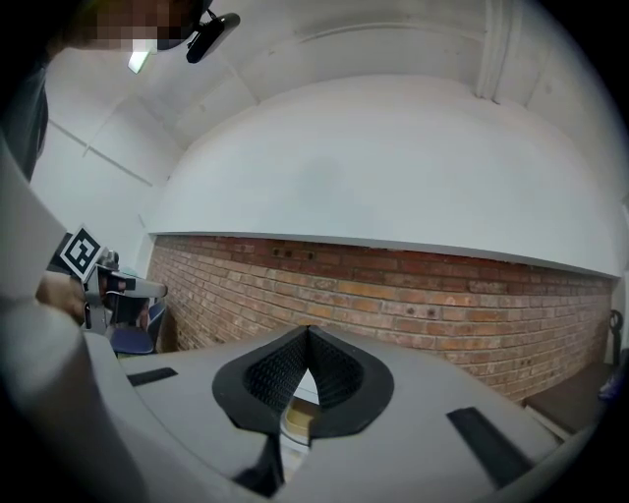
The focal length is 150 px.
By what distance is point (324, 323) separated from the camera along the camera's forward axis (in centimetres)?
59.2

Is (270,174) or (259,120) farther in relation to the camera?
(259,120)

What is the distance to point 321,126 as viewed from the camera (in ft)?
2.508

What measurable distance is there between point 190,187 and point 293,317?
1.592m

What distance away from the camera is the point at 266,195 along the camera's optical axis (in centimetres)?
71.9

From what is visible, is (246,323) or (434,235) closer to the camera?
(434,235)

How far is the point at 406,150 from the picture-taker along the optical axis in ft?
1.758

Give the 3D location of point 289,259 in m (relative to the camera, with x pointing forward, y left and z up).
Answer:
(0.736, 0.115, -0.046)

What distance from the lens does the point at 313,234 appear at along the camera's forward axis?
1.866ft

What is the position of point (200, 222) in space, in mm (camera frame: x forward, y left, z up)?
(890, 779, 198)

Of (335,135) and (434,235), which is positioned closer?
(434,235)

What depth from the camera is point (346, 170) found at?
1.984 feet

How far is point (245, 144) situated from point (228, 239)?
2.619 ft

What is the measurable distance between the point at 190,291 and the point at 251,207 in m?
0.885

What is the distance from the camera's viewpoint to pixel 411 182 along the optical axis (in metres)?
0.493

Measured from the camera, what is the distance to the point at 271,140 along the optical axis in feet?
2.907

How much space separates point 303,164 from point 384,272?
0.649 metres
